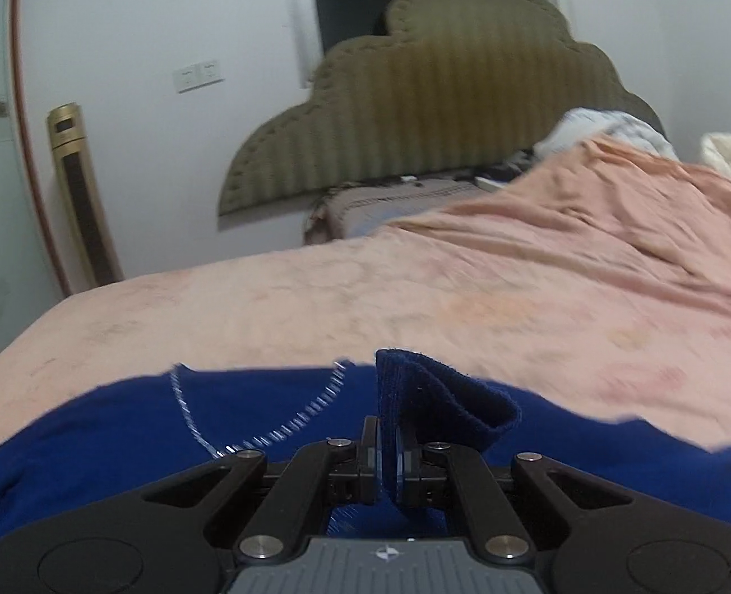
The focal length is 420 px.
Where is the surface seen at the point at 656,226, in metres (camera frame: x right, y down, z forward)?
(0.423, -0.112, 0.500)

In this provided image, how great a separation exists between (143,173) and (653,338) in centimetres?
156.3

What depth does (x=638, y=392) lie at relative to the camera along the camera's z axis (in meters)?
0.262

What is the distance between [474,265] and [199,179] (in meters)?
1.198

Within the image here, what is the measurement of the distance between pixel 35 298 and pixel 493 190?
1607 mm

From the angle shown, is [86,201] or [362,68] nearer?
[86,201]

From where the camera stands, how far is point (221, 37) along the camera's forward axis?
4.033 feet

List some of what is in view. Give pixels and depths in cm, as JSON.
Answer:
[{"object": "rumpled peach blanket", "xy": [642, 220], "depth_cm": 51.2}]

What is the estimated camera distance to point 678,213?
50.2 cm

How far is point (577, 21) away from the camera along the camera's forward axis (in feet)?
4.482

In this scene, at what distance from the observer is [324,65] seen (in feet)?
4.261

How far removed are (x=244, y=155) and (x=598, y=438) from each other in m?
1.402

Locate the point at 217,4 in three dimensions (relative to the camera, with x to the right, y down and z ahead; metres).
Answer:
(-0.546, -1.074, 1.177)

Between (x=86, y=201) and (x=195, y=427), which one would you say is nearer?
(x=195, y=427)

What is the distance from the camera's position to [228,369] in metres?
0.394

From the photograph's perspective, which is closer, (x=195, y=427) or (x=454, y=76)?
(x=195, y=427)

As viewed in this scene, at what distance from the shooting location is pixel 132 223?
1.385 meters

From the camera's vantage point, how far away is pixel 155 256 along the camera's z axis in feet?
4.752
